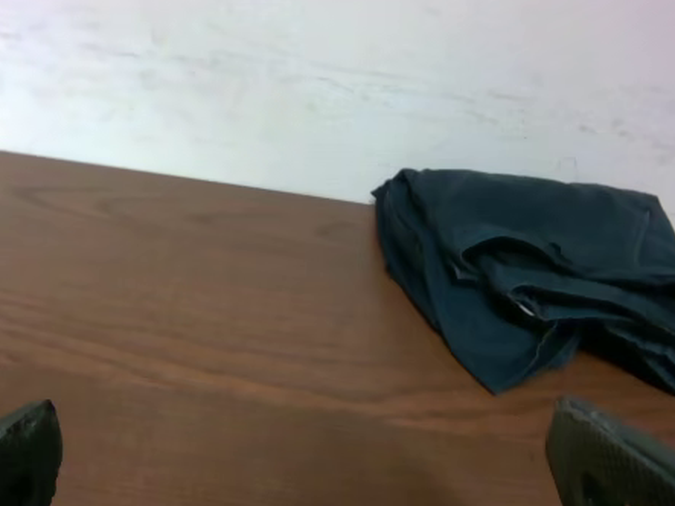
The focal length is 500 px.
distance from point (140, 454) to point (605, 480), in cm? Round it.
26 cm or so.
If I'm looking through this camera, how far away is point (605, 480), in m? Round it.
It's roughly 0.08 m from the lens.
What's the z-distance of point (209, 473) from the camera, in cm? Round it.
I'd estimate 27 cm.
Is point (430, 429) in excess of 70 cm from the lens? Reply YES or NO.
NO.
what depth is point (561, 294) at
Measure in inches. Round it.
Looks like 14 in.
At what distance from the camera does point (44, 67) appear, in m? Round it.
Roughly 0.56 m.
